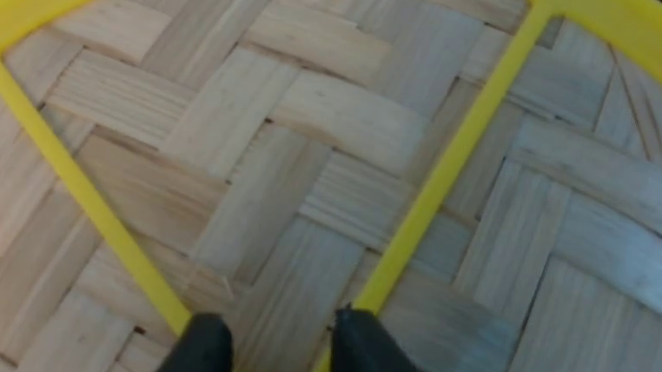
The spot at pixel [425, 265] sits 126 mm from the camera.
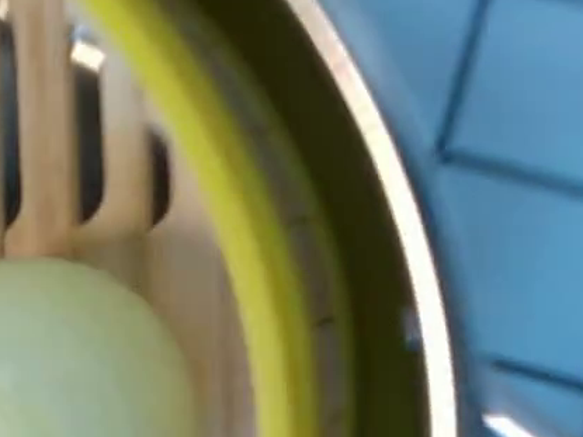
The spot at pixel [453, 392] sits 198 mm from the camera.
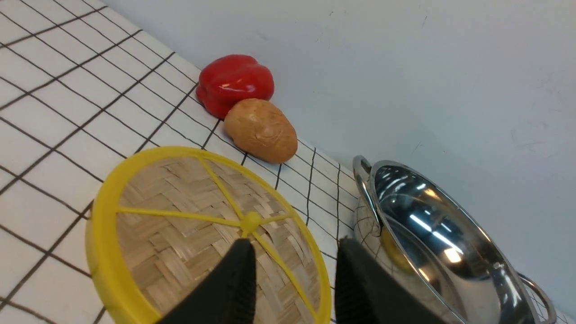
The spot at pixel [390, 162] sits 563 mm from the camera.
